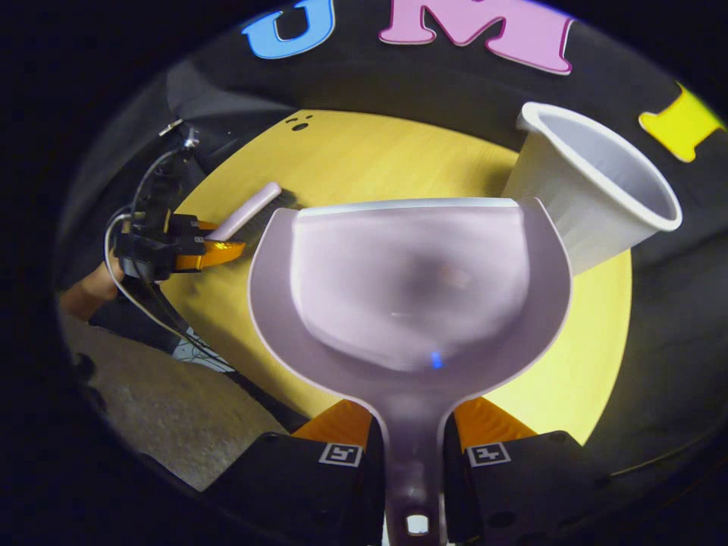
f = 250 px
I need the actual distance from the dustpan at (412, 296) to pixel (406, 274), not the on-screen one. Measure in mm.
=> ~19 millimetres
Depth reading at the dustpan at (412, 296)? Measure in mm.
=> ~168 millimetres
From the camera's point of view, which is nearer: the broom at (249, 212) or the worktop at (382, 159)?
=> the broom
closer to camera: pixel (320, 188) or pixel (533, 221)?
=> pixel (533, 221)
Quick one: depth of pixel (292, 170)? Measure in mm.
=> ~500 millimetres
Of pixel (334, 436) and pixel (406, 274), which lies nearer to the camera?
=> pixel (334, 436)
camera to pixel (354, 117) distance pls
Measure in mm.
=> ~571 millimetres
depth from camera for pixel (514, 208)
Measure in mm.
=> ~155 millimetres
